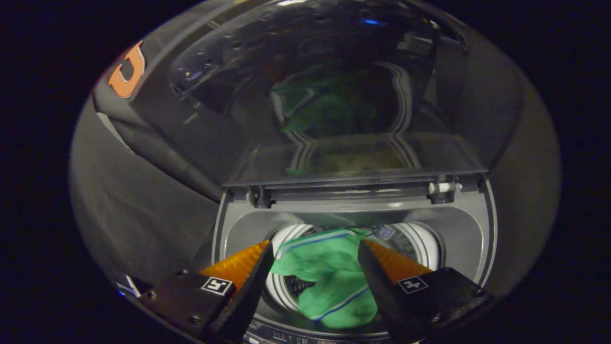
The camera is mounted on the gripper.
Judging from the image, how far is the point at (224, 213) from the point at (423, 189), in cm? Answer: ~27.2 centimetres
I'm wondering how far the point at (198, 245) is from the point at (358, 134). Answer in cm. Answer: ~126.1 centimetres
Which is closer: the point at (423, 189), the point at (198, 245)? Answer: the point at (423, 189)
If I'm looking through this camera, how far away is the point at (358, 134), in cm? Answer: ~13.7 centimetres
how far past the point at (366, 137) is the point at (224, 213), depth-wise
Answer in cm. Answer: ~8.9 centimetres
